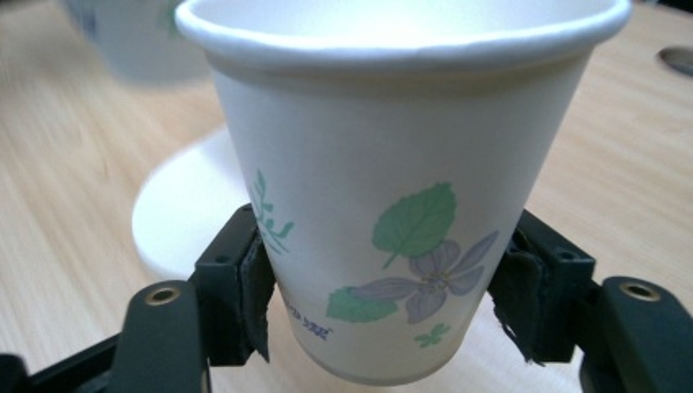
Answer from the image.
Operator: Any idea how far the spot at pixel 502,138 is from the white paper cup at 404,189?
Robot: Approximately 14 mm.
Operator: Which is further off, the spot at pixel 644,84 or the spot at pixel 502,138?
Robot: The spot at pixel 644,84.
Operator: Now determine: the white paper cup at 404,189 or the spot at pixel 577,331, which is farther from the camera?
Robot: The spot at pixel 577,331.
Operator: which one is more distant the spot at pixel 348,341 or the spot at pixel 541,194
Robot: The spot at pixel 541,194.
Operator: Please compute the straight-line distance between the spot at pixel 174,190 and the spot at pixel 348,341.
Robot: Approximately 172 mm.
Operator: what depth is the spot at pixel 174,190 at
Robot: Approximately 210 mm.
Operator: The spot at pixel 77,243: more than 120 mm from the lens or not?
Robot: Yep.
